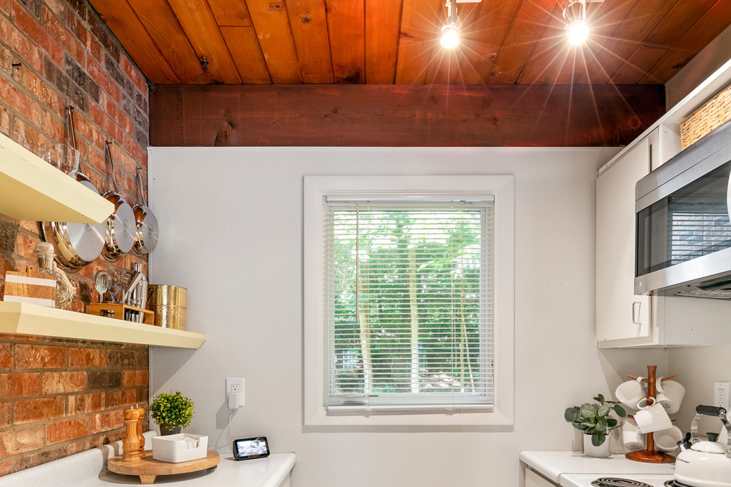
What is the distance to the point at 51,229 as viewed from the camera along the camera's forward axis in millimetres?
1946

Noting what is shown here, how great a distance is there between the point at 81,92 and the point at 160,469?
126 centimetres

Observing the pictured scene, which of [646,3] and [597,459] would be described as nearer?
[646,3]

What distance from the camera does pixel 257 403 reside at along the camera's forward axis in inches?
110

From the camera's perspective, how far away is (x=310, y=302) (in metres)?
2.84

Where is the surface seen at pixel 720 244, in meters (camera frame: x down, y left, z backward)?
(0.00, -0.91, -1.70)

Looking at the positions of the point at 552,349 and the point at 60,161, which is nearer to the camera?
the point at 60,161

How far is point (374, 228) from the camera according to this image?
2.92 m

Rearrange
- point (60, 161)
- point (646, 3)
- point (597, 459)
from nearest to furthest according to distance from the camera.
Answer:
point (60, 161), point (646, 3), point (597, 459)

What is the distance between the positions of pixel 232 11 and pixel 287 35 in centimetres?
24

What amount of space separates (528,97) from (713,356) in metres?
1.31

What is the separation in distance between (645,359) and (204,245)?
6.39ft

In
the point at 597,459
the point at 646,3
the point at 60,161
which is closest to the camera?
the point at 60,161

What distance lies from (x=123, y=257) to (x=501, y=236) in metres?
1.55

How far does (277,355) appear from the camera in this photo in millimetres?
2828

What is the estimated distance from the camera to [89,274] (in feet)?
7.35

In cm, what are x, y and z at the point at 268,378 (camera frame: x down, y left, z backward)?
(57, 41, -282)

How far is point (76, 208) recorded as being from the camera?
1.51m

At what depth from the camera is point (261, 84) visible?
116 inches

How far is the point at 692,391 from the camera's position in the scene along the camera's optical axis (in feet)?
8.52

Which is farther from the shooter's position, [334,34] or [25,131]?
[334,34]

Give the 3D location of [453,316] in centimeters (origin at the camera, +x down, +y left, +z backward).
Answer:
(32, -38, -288)

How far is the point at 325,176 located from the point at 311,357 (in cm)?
78
